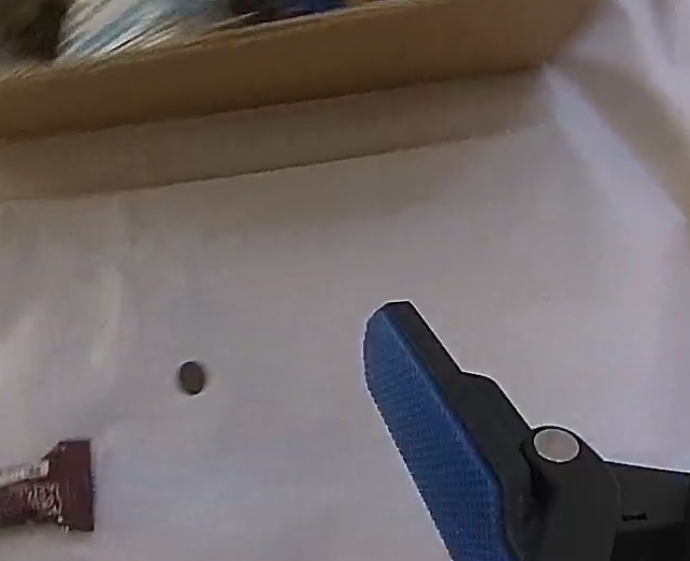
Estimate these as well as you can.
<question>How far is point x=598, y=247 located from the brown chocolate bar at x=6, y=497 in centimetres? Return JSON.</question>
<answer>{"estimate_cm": 20.0}</answer>
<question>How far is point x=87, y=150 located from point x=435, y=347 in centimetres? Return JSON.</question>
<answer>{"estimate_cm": 16.3}</answer>
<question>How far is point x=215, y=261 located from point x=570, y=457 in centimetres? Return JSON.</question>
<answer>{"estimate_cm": 14.4}</answer>
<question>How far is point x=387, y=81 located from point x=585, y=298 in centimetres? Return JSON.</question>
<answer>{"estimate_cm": 8.5}</answer>
